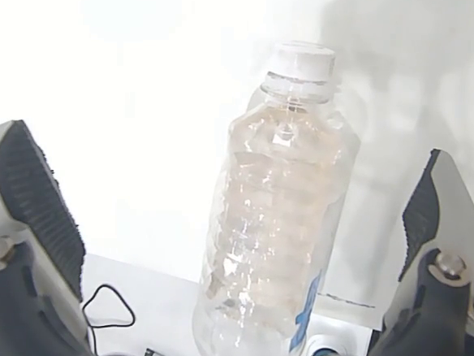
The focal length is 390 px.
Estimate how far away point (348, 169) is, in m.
0.206
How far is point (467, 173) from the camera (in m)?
0.202
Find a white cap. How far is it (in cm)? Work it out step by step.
Pixel: (299, 60)
Endpoints: (272, 56), (332, 66)
Apparent span = sqrt((332 - 272)^2 + (66 - 56)^2) = 61 px
Physical span: about 2.6 cm
Depth = focal length * physical span / apparent span = 390 * 2.6 / 61 = 16.6 cm
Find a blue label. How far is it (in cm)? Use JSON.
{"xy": [302, 317], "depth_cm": 19.8}
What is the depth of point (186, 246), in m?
0.266
